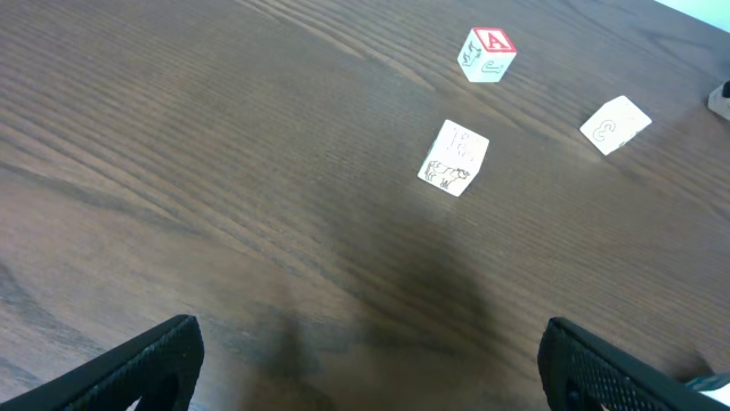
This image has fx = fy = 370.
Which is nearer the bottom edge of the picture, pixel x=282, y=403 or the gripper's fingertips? pixel x=282, y=403
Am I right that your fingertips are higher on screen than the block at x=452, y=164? no
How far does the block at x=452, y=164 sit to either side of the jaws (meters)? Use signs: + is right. 0.050
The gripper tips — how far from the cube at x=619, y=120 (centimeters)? 28.4
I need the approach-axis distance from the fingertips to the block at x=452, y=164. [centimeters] 13.7
